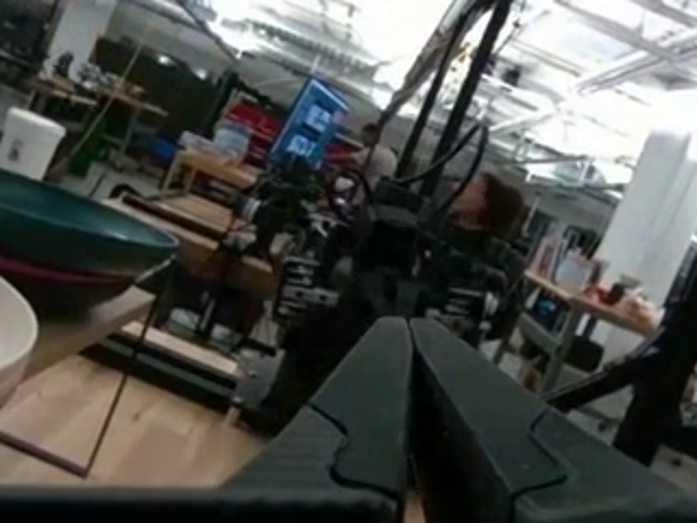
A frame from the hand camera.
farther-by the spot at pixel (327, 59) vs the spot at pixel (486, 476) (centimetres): 521
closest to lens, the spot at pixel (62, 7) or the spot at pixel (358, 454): spot at pixel (358, 454)
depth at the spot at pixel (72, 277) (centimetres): 37
